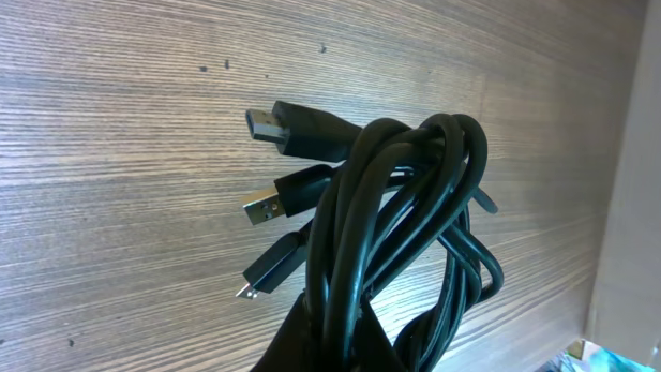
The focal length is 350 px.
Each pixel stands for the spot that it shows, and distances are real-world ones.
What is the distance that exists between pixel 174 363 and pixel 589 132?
2.249 feet

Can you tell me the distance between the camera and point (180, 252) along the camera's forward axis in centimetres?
24.7

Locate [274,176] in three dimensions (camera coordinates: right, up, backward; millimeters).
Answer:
(-44, 8, -279)

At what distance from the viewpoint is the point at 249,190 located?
0.268 meters

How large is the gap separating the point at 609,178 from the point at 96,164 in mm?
824

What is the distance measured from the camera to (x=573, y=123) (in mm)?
547

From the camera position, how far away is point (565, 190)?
1.867 ft

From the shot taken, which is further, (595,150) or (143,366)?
(595,150)

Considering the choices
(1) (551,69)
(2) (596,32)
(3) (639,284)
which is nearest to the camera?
(1) (551,69)

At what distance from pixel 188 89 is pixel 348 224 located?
0.196 m

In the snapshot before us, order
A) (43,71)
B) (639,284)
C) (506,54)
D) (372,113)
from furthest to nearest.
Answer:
(639,284) → (506,54) → (372,113) → (43,71)

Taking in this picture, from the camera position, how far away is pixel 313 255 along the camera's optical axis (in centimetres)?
8.6

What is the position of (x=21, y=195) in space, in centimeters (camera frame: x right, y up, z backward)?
(-17.3, -0.5, -19.5)

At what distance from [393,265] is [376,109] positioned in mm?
245

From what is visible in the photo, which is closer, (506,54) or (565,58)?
(506,54)

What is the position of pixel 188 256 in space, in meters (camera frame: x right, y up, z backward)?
(-0.103, -0.051, -0.250)

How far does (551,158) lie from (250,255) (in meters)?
0.480

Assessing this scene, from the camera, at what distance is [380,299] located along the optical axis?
0.369m

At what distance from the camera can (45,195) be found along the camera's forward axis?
20.0cm

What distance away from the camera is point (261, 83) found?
26.0cm

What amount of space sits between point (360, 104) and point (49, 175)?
230 millimetres

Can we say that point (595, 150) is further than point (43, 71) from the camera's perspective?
Yes

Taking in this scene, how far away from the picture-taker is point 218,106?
0.245 m
